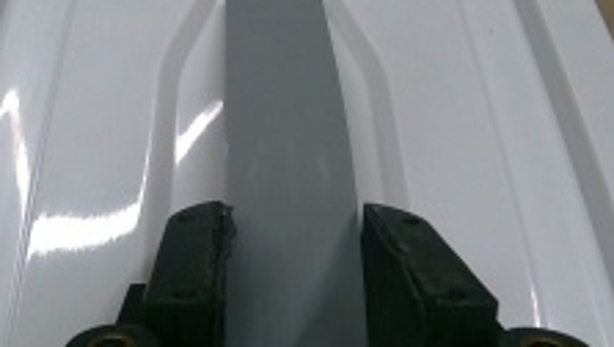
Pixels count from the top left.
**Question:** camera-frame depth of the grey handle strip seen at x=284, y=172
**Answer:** I'd say 140 millimetres.

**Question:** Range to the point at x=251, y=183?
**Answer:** Looks like 136 millimetres.

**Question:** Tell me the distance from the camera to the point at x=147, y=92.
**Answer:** Roughly 193 millimetres from the viewpoint.

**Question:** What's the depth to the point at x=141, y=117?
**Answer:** Estimated at 188 millimetres.

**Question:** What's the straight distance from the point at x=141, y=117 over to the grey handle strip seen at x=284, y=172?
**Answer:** Looks like 70 millimetres.

